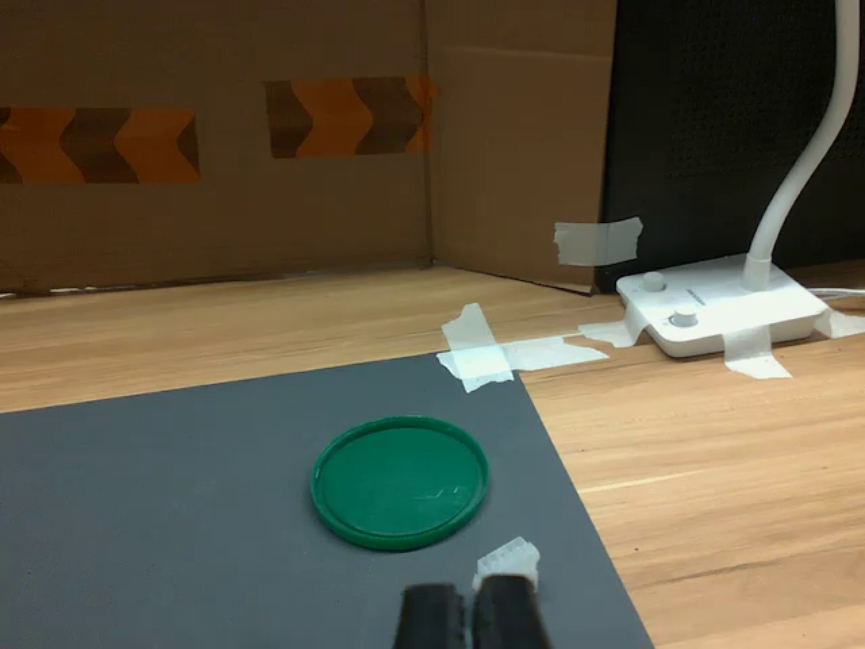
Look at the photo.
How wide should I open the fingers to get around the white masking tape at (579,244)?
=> 0.029 m.
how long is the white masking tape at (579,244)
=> 0.051 m.
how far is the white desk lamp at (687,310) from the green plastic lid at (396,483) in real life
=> 0.212 m.
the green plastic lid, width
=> 0.084 m.
